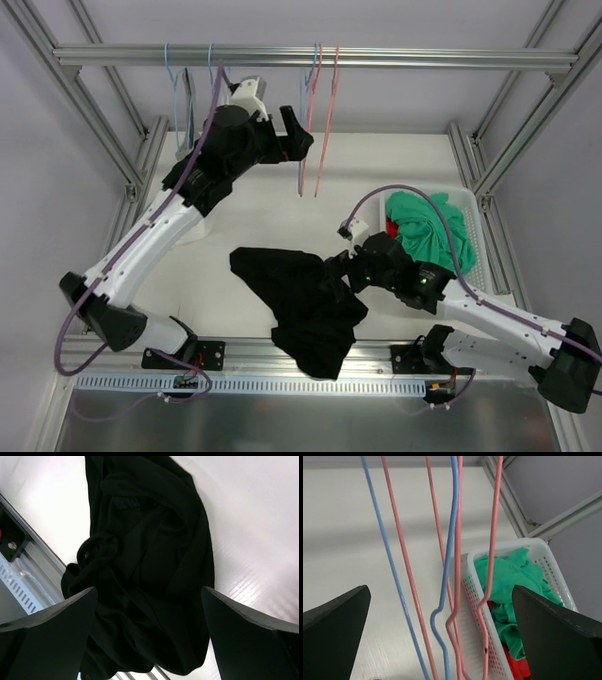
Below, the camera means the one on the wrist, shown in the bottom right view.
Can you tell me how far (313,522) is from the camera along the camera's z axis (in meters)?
0.487

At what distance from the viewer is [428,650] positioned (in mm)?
508

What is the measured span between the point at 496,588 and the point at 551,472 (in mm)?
464

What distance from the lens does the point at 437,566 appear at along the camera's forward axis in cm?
58.9

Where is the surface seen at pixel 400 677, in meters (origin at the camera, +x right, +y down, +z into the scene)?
(-0.099, 0.208, 0.466)

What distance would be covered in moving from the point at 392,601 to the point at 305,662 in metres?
0.436

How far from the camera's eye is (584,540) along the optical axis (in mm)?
712

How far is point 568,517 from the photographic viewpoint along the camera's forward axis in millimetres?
622

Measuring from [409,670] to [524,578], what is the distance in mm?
306

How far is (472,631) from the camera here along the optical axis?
57.2 cm

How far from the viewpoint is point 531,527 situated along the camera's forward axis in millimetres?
727

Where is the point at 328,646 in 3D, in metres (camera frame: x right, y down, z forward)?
(-0.050, 0.032, 0.097)

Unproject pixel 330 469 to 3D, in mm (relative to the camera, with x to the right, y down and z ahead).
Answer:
(-281, -227, 545)

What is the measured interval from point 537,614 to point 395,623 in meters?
0.421

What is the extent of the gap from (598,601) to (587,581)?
6.6 centimetres

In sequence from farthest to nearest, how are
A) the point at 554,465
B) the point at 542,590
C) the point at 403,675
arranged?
the point at 554,465
the point at 542,590
the point at 403,675

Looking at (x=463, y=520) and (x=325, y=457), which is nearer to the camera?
(x=325, y=457)

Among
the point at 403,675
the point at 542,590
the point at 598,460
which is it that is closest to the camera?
the point at 403,675

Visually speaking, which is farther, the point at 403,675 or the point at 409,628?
the point at 409,628

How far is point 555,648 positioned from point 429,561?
49.9cm

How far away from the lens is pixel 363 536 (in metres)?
0.528

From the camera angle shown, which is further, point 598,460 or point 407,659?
point 598,460

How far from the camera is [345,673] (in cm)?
11.4
